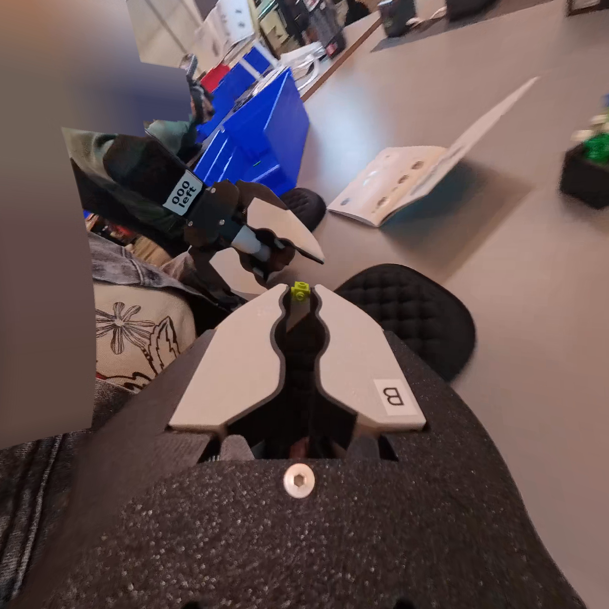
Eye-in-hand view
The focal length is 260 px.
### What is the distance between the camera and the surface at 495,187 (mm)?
231 mm

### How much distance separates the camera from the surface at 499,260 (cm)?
19.7 cm

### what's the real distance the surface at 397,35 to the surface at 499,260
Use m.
0.665 m

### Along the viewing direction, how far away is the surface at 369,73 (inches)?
21.5 in

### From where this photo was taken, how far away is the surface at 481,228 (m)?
0.218 m

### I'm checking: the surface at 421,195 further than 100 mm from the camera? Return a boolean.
true

